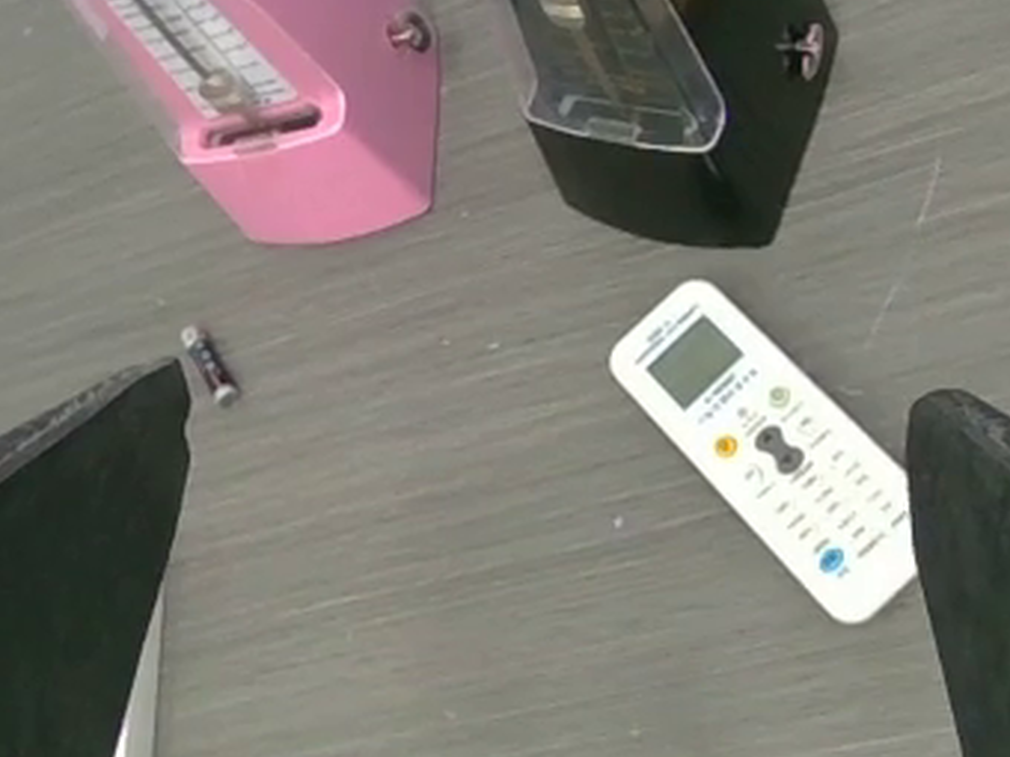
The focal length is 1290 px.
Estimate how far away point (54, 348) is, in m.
0.602
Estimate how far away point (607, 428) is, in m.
0.483
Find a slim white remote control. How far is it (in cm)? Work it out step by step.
Pixel: (738, 408)
Endpoints: (643, 319), (907, 583)
Size in pixels = √((907 − 643)² + (583 − 319)²) = 373 px
True size ≈ 13.0 cm
Distance = focal length × true size / size in pixels = 1290 × 13.0 / 373 = 45.0 cm
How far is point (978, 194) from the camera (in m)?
0.465
